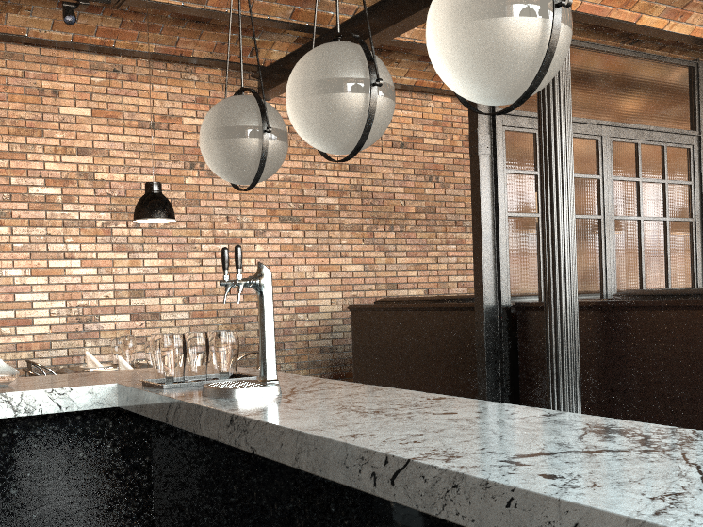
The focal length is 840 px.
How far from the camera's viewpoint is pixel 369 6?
706cm

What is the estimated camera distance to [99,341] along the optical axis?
7.63 m

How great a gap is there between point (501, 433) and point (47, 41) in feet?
21.1

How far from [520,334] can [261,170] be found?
303cm

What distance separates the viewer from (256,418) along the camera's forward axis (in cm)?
236

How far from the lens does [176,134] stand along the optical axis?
8119 mm

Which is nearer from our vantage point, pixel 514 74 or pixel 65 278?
pixel 514 74

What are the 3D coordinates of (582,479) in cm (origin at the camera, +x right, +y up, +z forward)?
(41, -38, 146)

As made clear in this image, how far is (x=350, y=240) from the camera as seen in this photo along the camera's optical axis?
9.06 m

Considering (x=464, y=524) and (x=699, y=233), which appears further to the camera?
(x=699, y=233)

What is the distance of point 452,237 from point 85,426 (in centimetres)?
664

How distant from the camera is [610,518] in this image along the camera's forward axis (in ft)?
4.08

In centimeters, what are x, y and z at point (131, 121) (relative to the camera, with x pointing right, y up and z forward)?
(-205, 132, 790)

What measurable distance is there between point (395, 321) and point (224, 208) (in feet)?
7.77

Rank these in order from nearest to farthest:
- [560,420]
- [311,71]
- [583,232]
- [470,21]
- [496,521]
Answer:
[496,521], [470,21], [560,420], [311,71], [583,232]

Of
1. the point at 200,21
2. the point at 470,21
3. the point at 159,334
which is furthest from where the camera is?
the point at 200,21

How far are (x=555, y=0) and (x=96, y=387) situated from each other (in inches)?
98.7

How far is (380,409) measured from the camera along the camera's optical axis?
2.45m

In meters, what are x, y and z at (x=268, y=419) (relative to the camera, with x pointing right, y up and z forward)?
(-0.23, -0.44, 2.34)

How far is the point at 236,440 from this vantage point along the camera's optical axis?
2.46 metres

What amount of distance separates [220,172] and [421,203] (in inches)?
258

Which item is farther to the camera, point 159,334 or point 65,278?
point 65,278

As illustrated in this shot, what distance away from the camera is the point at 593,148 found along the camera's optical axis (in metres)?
6.32
